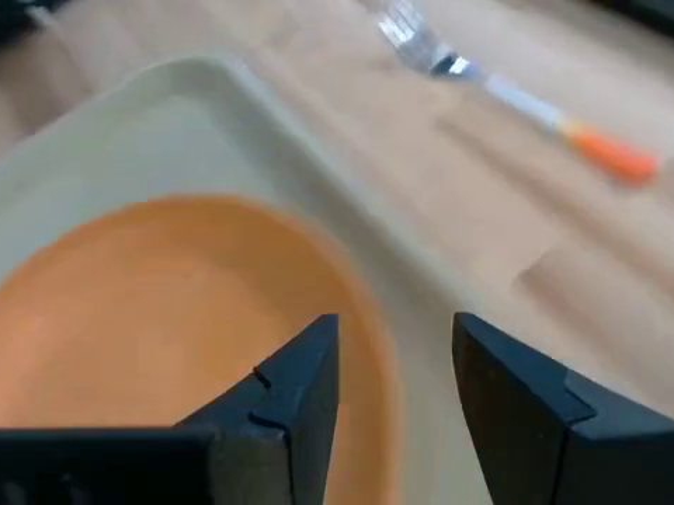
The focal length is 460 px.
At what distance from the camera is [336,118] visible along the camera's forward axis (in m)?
0.312

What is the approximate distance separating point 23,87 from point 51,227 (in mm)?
189

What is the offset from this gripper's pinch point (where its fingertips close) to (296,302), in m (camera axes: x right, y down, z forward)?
(-0.036, 0.006, 0.125)

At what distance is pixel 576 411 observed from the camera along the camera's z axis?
2.39 inches

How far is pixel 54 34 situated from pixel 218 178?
11.81 inches

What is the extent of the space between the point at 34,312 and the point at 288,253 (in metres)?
0.148

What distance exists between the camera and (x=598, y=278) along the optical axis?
8.54 inches

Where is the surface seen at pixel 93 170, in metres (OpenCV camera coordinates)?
(-0.176, -0.060, 0.339)

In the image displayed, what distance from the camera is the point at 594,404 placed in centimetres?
6.2

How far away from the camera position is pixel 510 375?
7.4 centimetres

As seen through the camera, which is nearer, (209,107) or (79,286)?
(79,286)

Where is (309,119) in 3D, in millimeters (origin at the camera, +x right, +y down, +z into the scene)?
(-18, -91, 317)

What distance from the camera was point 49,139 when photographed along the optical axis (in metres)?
0.347

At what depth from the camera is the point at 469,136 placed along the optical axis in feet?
0.909

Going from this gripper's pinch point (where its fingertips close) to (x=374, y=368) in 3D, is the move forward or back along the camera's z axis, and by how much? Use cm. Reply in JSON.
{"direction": "forward", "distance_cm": 8.2}

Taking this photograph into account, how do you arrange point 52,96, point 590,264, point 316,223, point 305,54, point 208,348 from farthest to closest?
1. point 52,96
2. point 305,54
3. point 316,223
4. point 208,348
5. point 590,264

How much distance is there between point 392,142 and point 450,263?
0.093 metres

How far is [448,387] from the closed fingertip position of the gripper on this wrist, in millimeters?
114

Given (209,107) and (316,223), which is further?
(209,107)

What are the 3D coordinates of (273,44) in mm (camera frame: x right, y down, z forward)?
(-51, -167, 369)

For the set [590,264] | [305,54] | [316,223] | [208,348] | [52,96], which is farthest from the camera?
[52,96]

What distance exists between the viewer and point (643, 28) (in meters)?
0.283

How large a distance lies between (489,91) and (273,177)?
0.150 metres

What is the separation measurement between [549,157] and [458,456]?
0.170 m

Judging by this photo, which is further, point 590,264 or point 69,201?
point 69,201

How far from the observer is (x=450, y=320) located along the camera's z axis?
0.216 metres

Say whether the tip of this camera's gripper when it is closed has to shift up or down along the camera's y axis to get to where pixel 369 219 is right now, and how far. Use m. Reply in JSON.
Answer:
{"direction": "up", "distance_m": 0.037}
